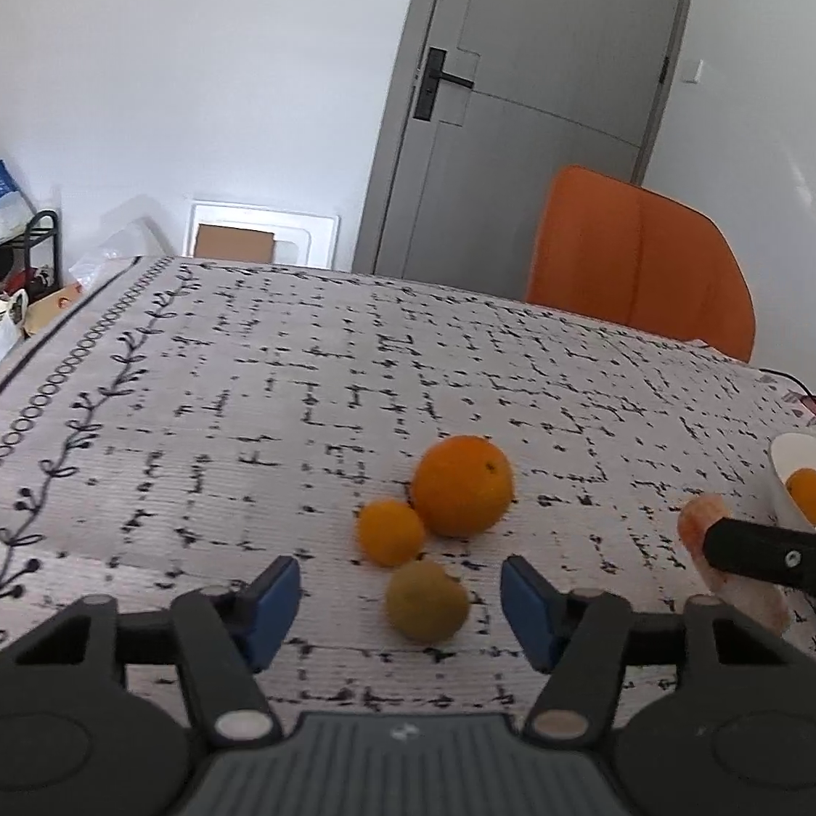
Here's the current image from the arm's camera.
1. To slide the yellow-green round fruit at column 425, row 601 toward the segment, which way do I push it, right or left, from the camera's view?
right
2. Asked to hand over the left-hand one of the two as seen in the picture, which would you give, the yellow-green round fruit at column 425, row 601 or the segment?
the yellow-green round fruit
